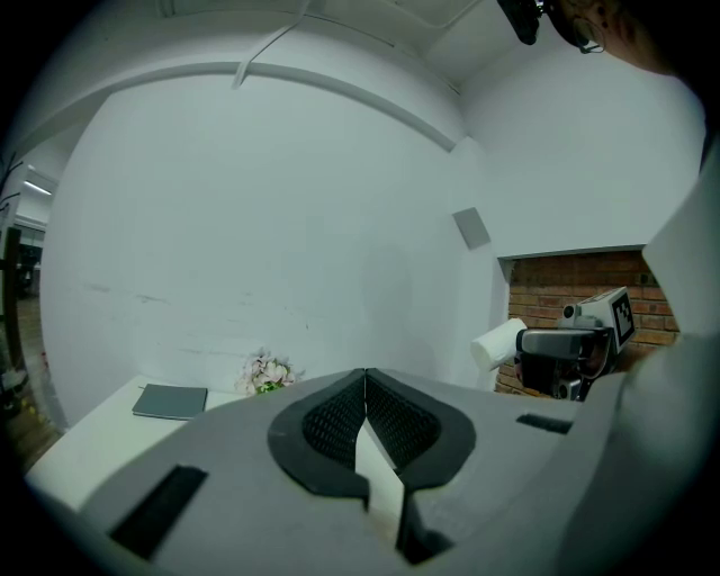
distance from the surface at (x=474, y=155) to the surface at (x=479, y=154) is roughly 5.8 cm
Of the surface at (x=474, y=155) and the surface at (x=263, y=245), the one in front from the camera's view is the surface at (x=263, y=245).
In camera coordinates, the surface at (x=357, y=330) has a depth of 62.5 cm.
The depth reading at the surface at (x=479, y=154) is 83.2 cm.
